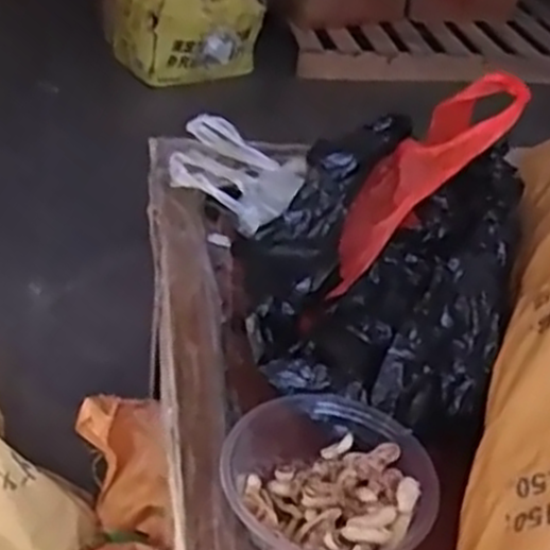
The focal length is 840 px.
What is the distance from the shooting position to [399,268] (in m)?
0.65

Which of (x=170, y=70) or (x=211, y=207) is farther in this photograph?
(x=170, y=70)

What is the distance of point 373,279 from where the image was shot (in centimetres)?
64.0

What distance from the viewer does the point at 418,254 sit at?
2.133 ft

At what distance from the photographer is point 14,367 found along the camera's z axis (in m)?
1.82

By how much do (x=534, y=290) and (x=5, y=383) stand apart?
1442 mm

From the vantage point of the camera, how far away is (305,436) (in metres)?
0.60

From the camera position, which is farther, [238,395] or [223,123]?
[223,123]

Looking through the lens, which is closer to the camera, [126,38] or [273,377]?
[273,377]

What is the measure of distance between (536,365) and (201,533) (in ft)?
0.78

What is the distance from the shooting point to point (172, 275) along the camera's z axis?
2.472 ft

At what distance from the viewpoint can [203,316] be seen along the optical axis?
70.9 centimetres

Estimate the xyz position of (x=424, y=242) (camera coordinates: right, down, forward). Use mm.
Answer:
(116, -25, 652)

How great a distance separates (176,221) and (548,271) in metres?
0.37

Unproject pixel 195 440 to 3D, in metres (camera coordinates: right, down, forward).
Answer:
(-0.057, 0.118, 0.602)

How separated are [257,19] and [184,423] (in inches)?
95.07

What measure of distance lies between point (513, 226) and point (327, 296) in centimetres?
16.0

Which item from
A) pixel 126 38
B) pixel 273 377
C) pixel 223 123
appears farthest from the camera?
pixel 126 38

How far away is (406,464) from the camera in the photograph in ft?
1.85

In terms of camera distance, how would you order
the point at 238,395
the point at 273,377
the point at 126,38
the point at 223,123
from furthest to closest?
the point at 126,38
the point at 223,123
the point at 238,395
the point at 273,377

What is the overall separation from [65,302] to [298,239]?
4.653 ft

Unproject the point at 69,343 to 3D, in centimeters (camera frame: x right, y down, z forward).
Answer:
(-48.5, 16.2, 198.0)

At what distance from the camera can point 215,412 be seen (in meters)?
0.62
